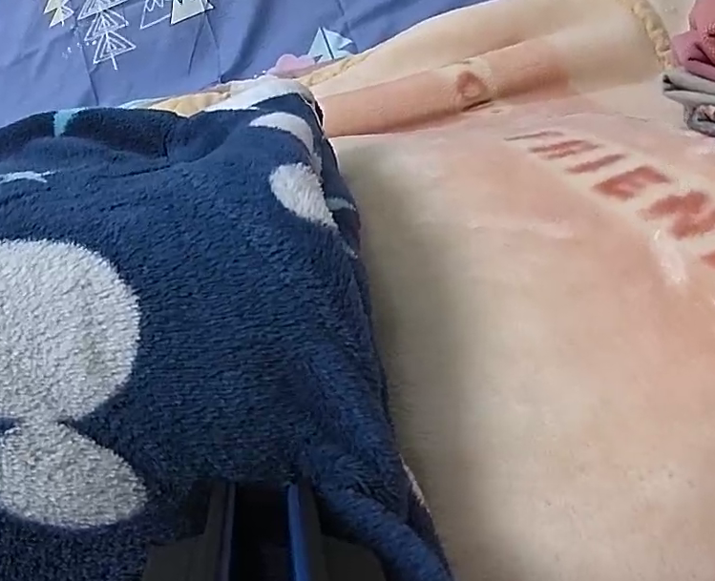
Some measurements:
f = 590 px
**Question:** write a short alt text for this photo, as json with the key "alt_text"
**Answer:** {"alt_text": "a fuzzy navy and white fleece beside a peach blanket with red lettering, with a dark gripper at the bottom edge"}

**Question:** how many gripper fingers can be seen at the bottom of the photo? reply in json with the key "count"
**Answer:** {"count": 2}

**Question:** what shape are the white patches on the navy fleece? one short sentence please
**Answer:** they're rounded, like ovals or blobs.

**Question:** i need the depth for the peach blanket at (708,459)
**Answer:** About 12.0 cm

